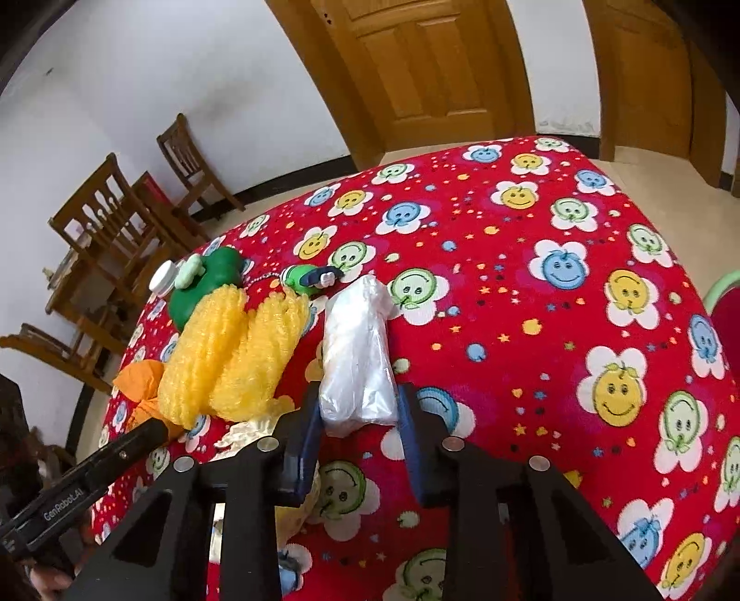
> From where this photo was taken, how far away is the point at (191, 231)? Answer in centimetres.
I'd say 152.0 centimetres.
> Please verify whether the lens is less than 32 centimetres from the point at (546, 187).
Yep
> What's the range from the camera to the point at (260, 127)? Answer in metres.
I'd estimate 1.316 metres.
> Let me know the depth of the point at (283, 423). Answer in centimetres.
Approximately 9.1 centimetres.
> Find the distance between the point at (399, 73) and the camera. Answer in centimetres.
Maybe 105.5 centimetres.
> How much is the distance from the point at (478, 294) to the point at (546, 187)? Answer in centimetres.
Close to 11.4 centimetres.
